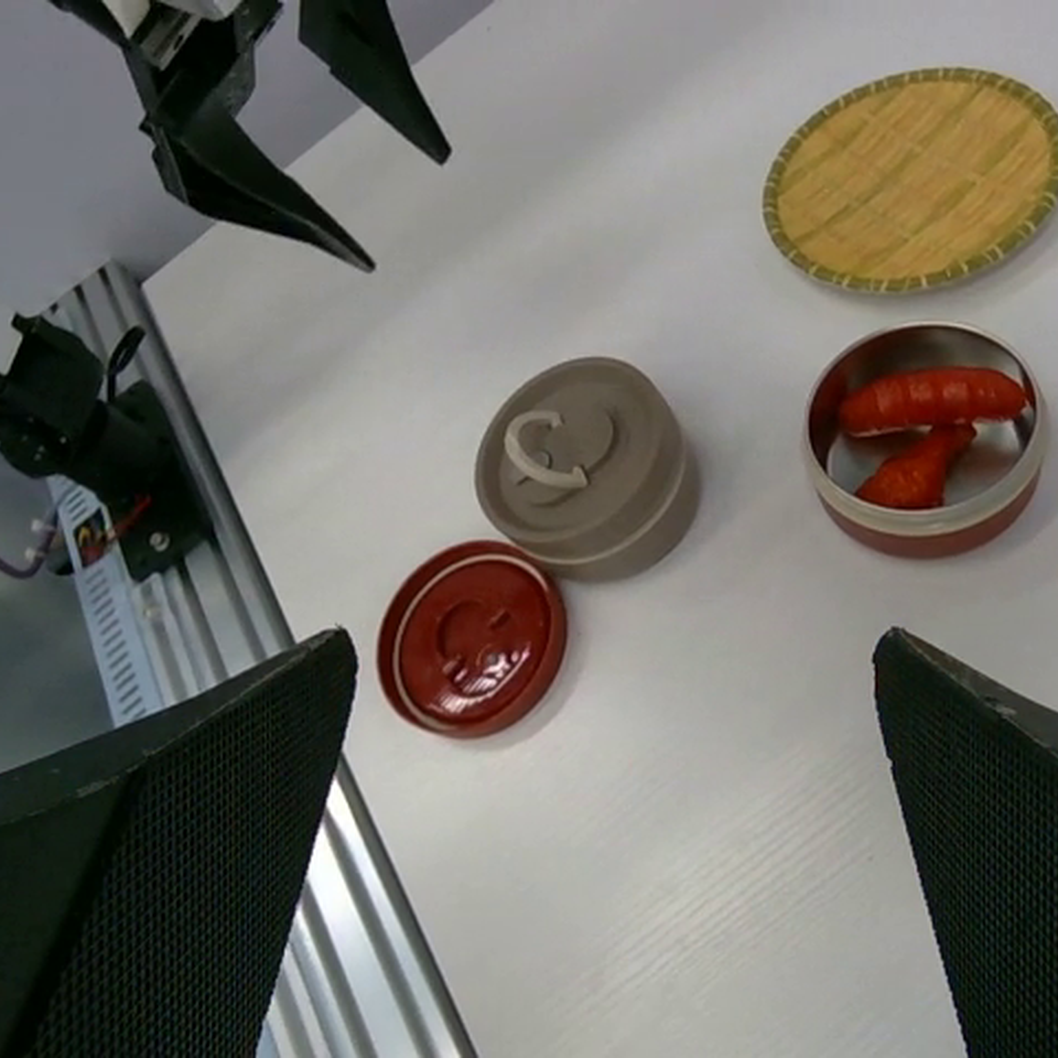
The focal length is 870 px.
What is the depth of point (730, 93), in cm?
63.7
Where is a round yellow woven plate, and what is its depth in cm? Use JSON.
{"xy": [915, 177], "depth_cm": 53.6}
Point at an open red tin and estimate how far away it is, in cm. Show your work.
Location: (929, 435)
Endpoints: (805, 439), (1048, 439)
Size in the image = 1048 - 805 = 243 px
Real size ~ 11.3 cm
Distance from the camera = focal length * real size / size in the image = 870 * 11.3 / 243 = 40.5 cm
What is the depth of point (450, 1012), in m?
0.422
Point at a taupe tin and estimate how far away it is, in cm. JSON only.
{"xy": [580, 468], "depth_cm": 45.6}
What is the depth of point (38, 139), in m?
0.752
